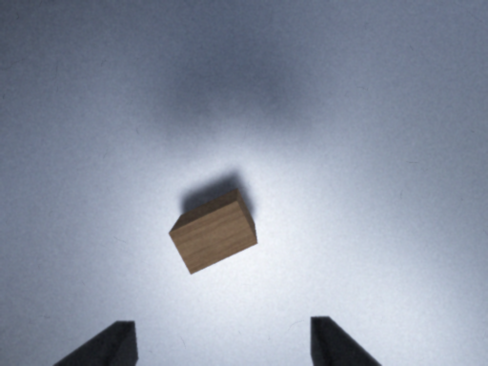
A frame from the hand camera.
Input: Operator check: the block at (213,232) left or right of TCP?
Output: Left!
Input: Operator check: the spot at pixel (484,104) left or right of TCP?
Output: Right!
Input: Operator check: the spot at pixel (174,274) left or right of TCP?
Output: Left!
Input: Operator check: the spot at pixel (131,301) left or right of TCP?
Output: Left!
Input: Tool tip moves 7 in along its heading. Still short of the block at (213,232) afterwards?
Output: no
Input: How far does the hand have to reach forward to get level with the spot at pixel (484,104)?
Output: Something like 15.5 cm.
